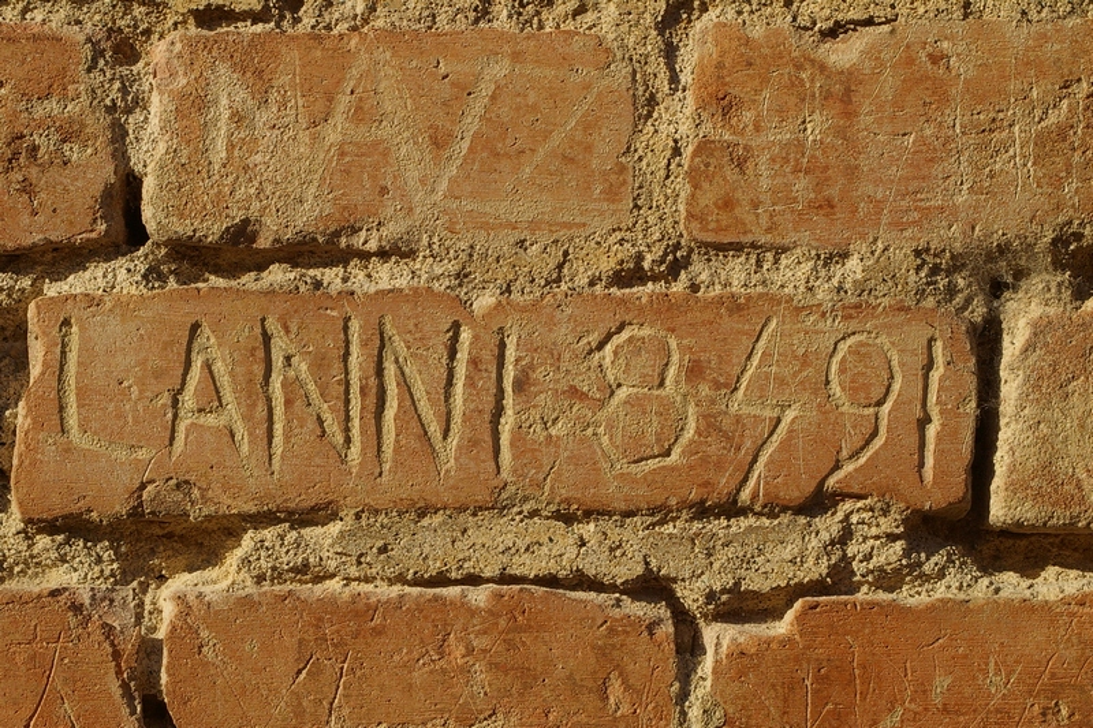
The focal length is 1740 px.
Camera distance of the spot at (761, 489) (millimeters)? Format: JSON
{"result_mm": 475}
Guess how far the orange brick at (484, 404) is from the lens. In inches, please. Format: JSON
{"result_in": 18.8}
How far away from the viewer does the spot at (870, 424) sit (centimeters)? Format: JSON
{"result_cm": 47.5}
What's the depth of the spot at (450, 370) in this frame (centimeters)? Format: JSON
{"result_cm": 47.8}
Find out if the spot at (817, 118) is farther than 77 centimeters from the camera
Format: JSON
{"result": false}
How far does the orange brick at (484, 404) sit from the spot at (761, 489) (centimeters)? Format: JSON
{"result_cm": 7.9}
